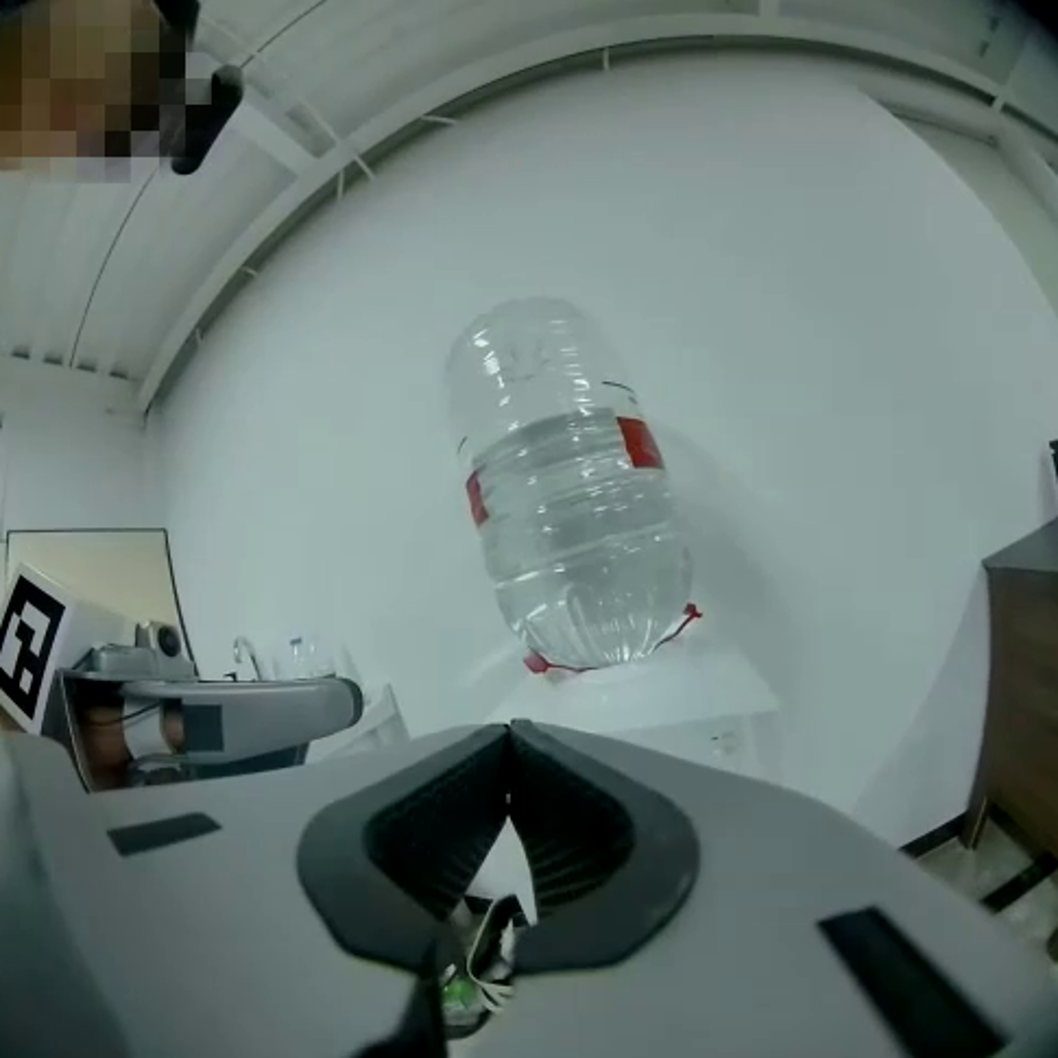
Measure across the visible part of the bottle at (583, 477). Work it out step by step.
Actual span ≈ 20.9 cm
Edges: (470, 509), (659, 456)
Span in the image = √((659 − 470)² + (509 − 456)²) = 196 px
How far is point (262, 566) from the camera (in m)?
0.928
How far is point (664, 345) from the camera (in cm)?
51.8
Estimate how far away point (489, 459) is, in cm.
33.7
